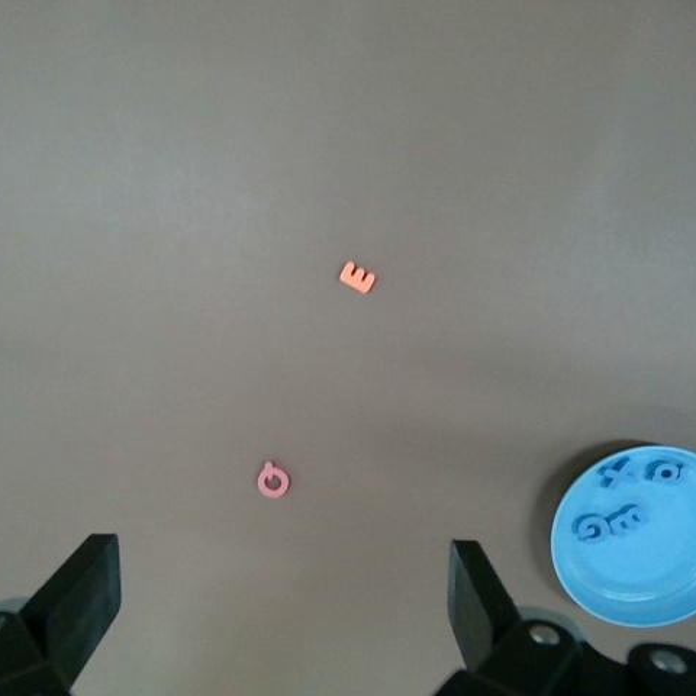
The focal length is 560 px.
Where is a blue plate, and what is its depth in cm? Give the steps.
Position in the image: (664, 574)
Opposite edges: (650, 445), (650, 627)
Size in the image = 627 - 445 = 182 px
Real size ≈ 19.4 cm
Distance = focal length * real size / size in the image = 560 * 19.4 / 182 = 59.7 cm
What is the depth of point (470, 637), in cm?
12.8
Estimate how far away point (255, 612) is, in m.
0.625
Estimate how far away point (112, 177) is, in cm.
56.0
